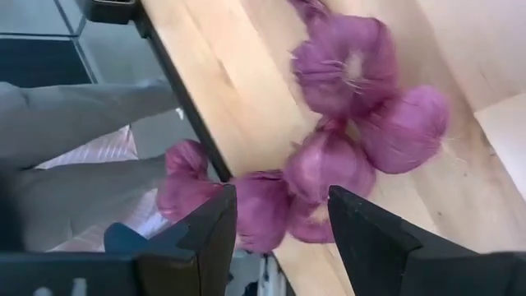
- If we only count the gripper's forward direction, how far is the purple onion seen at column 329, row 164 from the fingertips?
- 1.9 centimeters
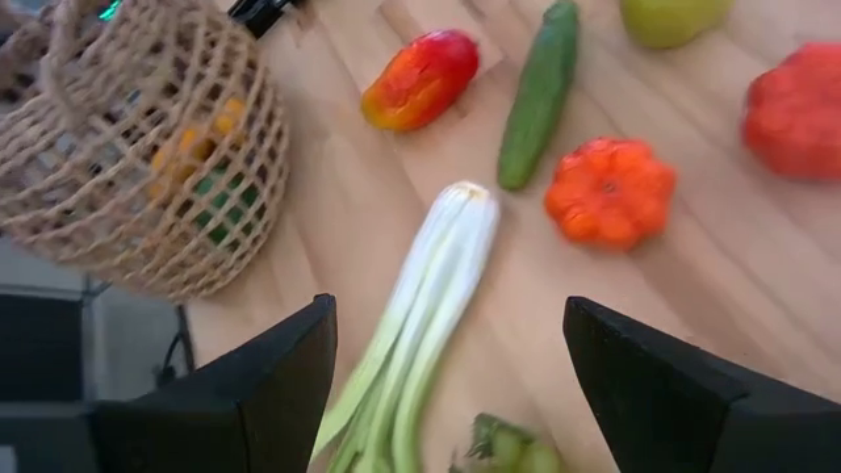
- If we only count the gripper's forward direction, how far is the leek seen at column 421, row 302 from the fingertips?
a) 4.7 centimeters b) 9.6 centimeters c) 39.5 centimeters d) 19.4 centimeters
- d
